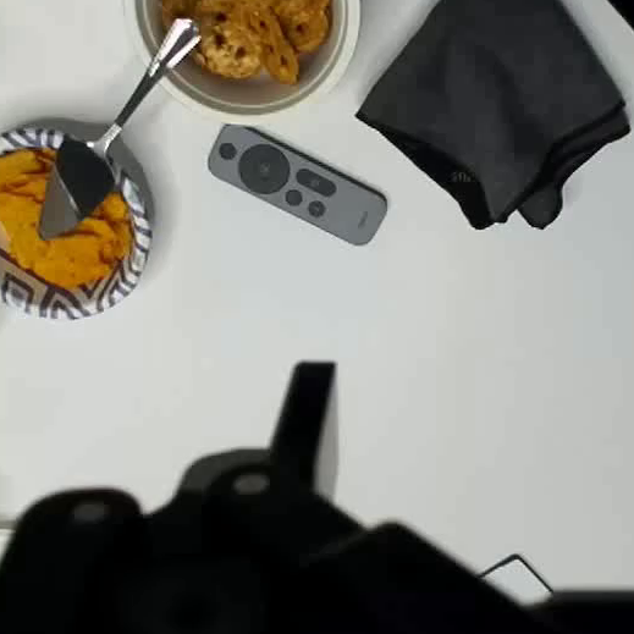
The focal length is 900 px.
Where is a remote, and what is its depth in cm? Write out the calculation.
Pixel: (253, 163)
Opposite edges: (215, 144), (379, 224)
Size in the image = sqrt((379 - 215)**2 + (224 - 144)**2) = 182 px
Real size ~ 13.8 cm
Distance = focal length * real size / size in the image = 900 * 13.8 / 182 = 68.2 cm
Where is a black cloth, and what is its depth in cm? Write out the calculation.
Pixel: (497, 104)
Opposite edges: (426, 20), (580, 165)
Size in the image = sqrt((580 - 426)**2 + (165 - 20)**2) = 212 px
Real size ~ 15.6 cm
Distance = focal length * real size / size in the image = 900 * 15.6 / 212 = 66.2 cm
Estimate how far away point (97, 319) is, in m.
0.739
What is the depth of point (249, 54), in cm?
62.4
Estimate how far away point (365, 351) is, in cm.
75.4
